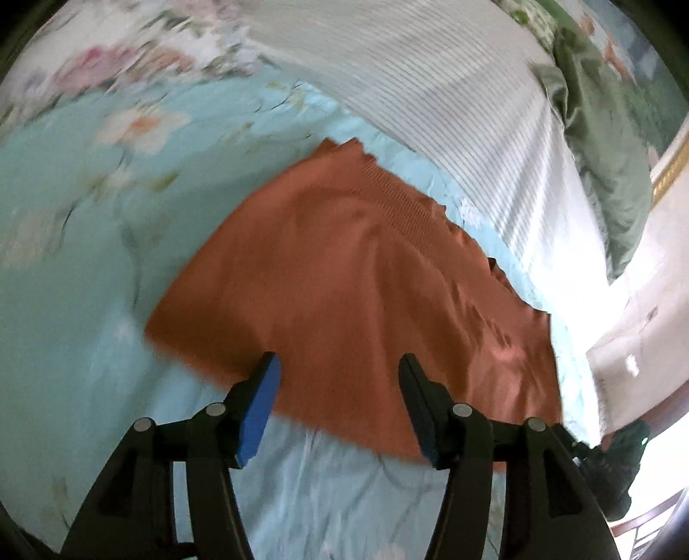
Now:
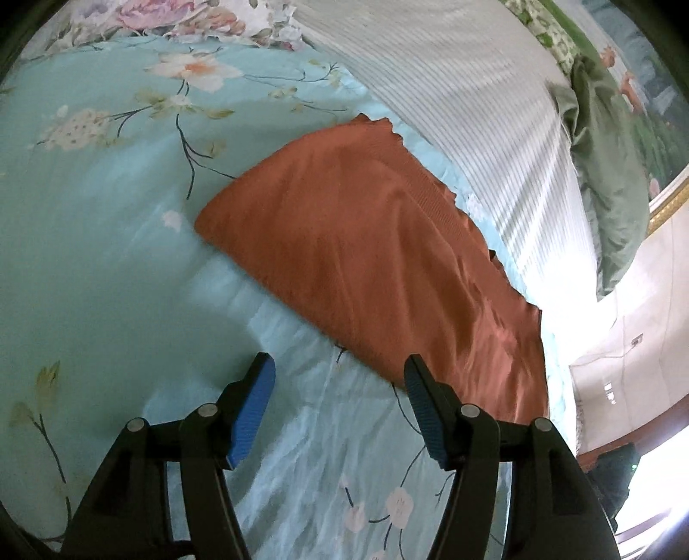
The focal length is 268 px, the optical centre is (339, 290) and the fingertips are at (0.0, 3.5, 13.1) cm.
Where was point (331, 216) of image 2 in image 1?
[296, 281]
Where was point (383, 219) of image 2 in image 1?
[356, 268]
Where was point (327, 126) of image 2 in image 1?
[287, 165]
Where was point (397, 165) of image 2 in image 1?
[371, 192]
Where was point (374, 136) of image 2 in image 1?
[342, 164]
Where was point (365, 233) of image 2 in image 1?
[335, 292]
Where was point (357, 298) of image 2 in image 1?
[325, 379]
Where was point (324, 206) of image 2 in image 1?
[288, 271]
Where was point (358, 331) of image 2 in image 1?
[331, 412]
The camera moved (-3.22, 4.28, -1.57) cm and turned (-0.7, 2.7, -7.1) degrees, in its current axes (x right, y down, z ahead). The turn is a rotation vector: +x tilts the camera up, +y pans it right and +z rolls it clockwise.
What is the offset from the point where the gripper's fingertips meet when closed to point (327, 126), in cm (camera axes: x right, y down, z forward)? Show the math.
Same point in image 1: (287, 165)
Lens distortion: noticeable, but triangulation still works here
Corrected for the turn = (287, 165) rotated by (0.7, -2.7, 7.1) degrees = (290, 153)
Parallax in x = 290 − 327 = -37 px
Pixels from centre = 290 − 339 = -49 px
Depth = (focal length × move right − pixels from centre × move ahead) / parallax = (268 × (-3.22) − (-49) × (-1.57)) / (-37) = (-862.96 − 76.93) / (-37) = -939.89 / (-37) = 25.4 cm
Right of the camera ≈ -1.3 cm
Down from the camera ≈ -18.1 cm
Offset = (right, down, depth) − fingertips = (-1.3, -18.1, 25.4) − (0.0, 3.5, 13.1) = (-1.3, -21.6, 12.3) cm
Between the fingers? no
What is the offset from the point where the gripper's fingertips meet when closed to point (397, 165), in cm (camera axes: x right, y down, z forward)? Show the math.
Same point in image 1: (371, 192)
Lens distortion: too large to triangulate
Depth by eye ≈ 28.5 cm
Right of the camera ≈ 6.8 cm
Down from the camera ≈ -14.8 cm
Offset = (right, down, depth) − fingertips = (6.8, -14.8, 28.5) − (0.0, 3.5, 13.1) = (6.8, -18.3, 15.4) cm
Between the fingers? no
